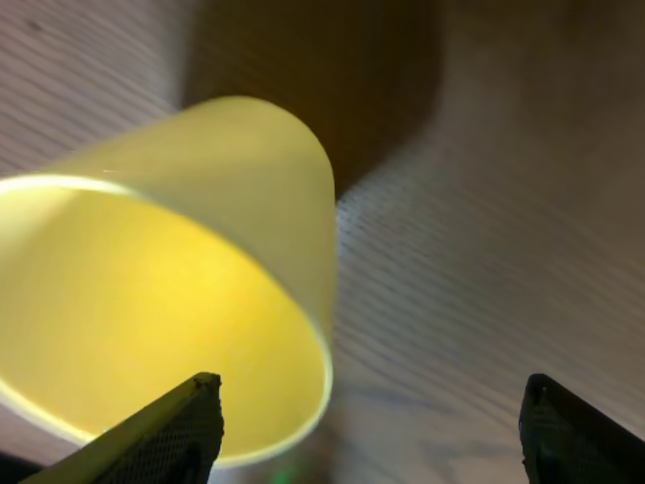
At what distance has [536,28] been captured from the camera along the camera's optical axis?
11.4 cm

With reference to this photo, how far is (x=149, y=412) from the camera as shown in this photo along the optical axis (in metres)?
0.078

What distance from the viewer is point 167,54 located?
5.32 inches

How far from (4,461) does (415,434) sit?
26.1 centimetres

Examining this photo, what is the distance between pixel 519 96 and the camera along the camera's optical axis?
12.4cm

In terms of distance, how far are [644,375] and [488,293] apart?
0.087 meters

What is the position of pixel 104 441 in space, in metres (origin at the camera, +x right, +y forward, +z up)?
(-0.032, 0.069, -0.030)

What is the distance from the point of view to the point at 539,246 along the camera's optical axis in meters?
0.150

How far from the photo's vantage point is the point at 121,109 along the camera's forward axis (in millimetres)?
148

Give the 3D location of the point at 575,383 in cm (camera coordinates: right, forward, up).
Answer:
(11.4, 18.5, -6.4)

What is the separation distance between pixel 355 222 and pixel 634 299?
0.112m

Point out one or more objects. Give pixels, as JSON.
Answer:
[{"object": "glossy yellow cup", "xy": [133, 296]}]

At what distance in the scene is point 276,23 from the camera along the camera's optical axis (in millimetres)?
125

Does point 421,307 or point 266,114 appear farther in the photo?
point 421,307

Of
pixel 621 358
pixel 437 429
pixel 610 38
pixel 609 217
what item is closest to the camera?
pixel 610 38

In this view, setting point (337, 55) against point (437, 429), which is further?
point (437, 429)

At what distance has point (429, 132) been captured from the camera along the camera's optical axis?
13.5cm

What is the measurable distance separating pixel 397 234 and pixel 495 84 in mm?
60
